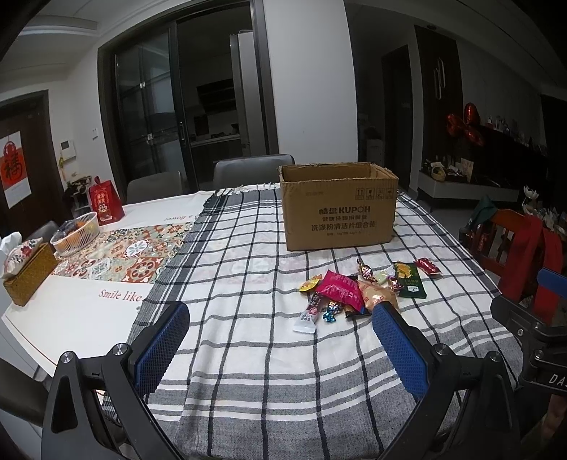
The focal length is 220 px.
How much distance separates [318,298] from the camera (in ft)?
1.054

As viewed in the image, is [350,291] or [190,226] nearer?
[350,291]

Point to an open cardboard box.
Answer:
(339,211)

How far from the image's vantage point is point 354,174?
51.7 centimetres

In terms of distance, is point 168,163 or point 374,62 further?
point 374,62

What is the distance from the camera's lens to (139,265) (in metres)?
0.464

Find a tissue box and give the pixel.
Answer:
[25, 272]

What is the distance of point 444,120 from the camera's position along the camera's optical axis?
188.9 centimetres

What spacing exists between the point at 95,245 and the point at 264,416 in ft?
2.600

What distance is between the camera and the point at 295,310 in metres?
0.325

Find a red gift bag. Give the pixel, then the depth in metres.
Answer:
(105,206), 0.722 metres

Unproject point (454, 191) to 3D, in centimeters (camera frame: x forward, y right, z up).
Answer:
(195.1, 195.4, 46.2)

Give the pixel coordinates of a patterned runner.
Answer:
(117, 254)

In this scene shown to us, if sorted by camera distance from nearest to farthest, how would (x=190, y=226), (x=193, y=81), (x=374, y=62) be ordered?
1. (x=190, y=226)
2. (x=374, y=62)
3. (x=193, y=81)

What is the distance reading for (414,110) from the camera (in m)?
2.135

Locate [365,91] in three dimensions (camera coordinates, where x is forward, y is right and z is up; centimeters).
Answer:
(305.0, 138.9, 236.8)

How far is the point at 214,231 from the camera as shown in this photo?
58.0 cm

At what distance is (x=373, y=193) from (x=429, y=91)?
8.428ft

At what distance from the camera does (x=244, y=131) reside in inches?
67.46

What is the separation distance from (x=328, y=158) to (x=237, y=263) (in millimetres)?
1350

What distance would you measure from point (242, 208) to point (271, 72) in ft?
3.867

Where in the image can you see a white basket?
(76, 238)
